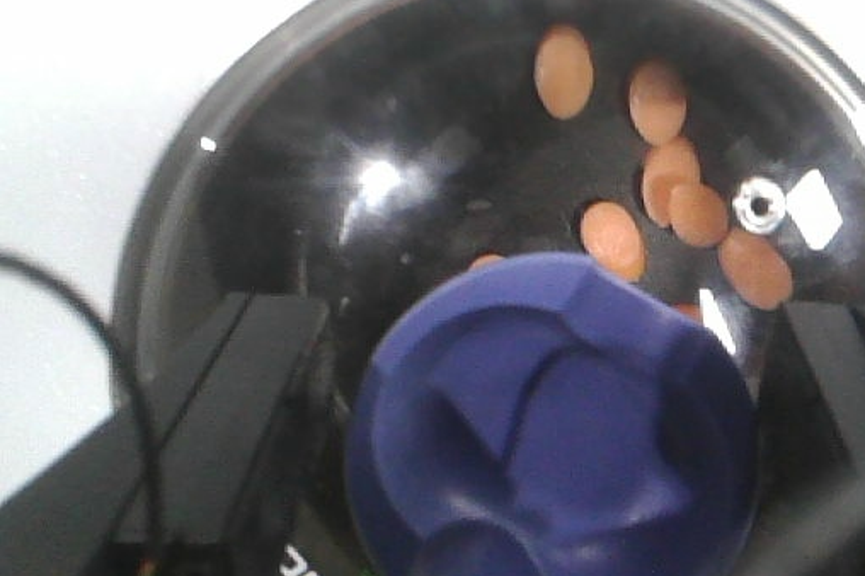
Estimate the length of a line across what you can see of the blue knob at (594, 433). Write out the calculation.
Physical size ~ 5.1 cm
Endpoints: (349, 433), (753, 433)
Size in the image = 753 - 349 = 404 px
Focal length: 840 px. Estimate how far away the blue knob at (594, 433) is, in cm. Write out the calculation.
Distance = focal length * physical size / size in the image = 840 * 5.1 / 404 = 10.6 cm
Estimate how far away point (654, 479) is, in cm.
10.6
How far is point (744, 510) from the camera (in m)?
0.105
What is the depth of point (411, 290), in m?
0.240
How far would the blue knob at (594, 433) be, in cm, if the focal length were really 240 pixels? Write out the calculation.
Distance = focal length * physical size / size in the image = 240 * 5.1 / 404 = 3.0 cm
